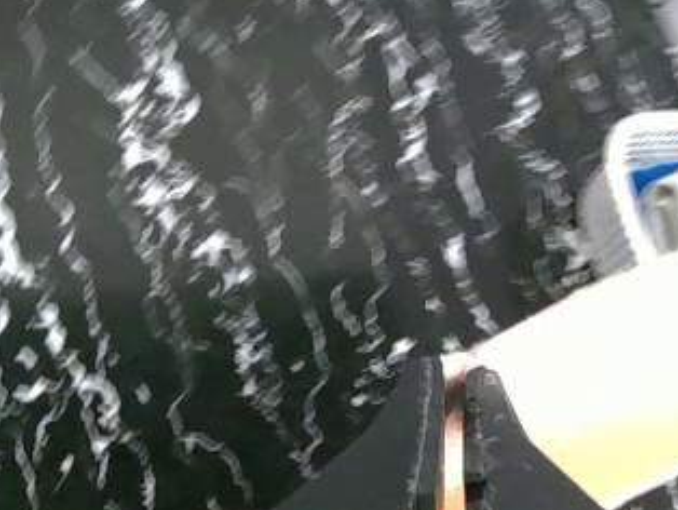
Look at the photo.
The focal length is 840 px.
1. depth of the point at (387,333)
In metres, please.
It's roughly 0.625 metres from the lens.
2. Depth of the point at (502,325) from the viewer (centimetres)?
Looks like 66.4 centimetres.
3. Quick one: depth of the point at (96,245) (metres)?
Close to 0.578 metres.
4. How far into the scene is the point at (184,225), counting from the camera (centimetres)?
60.6 centimetres.
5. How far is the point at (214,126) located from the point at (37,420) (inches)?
roughly 9.7 inches
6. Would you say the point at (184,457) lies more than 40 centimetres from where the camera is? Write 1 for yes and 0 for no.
1
